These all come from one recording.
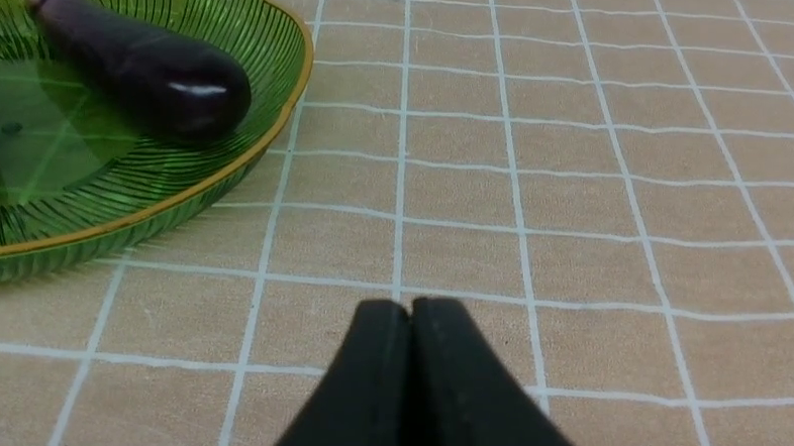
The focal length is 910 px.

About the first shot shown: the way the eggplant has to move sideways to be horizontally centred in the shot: right.
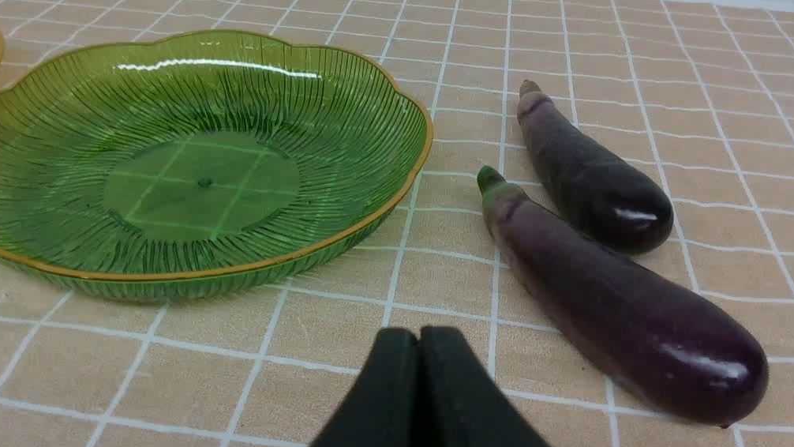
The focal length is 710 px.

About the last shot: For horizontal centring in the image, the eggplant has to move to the left.
